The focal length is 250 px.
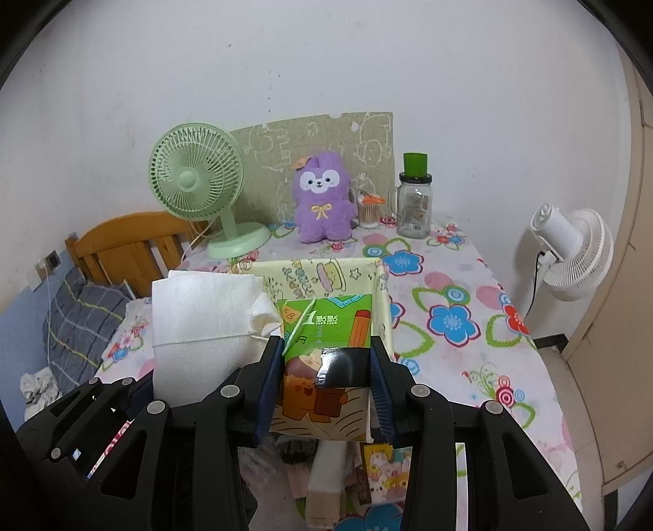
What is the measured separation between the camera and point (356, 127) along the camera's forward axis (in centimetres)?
53.1

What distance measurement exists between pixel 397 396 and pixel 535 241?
0.895 m

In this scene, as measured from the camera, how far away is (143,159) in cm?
58.4

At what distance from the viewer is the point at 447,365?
0.267 m

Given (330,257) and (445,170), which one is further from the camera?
(445,170)

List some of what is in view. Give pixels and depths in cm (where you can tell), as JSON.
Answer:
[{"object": "white fan", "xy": [571, 249]}, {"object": "green tissue pack", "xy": [327, 355], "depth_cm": 10.5}, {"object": "glass jar", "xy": [414, 204]}, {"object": "green fan", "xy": [196, 184], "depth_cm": 41.5}, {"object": "purple plush", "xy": [323, 196], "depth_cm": 52.8}, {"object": "floral tablecloth", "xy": [453, 319], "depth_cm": 32.7}]

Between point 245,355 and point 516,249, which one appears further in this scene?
point 516,249

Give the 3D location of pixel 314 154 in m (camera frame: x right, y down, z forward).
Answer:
(-0.026, -0.318, 0.580)

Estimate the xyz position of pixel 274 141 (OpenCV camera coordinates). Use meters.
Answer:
(-0.127, -0.354, 0.566)

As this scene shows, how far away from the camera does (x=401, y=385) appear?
81 mm

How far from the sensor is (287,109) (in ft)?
1.685

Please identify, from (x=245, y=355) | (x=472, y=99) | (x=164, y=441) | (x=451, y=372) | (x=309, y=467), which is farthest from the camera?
(x=472, y=99)

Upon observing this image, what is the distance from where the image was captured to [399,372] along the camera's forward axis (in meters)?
0.089

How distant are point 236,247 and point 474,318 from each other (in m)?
0.507

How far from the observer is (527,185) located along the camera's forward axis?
0.529 m

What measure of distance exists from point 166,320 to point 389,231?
1.770 feet

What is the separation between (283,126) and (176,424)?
0.648m

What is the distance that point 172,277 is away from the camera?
0.377 ft
